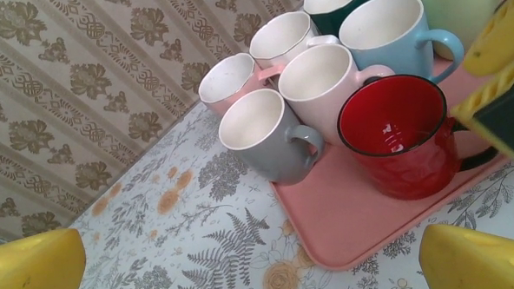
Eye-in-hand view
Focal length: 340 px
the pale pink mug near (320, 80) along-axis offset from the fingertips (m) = 0.289
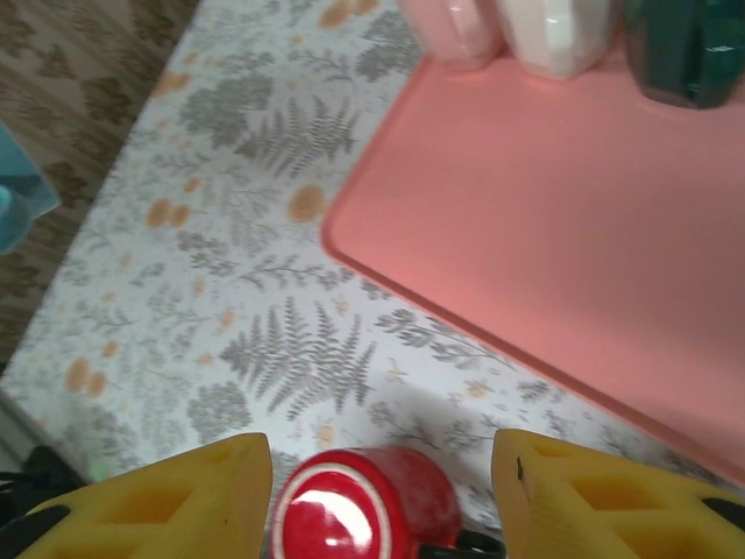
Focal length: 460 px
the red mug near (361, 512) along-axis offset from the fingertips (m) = 0.085
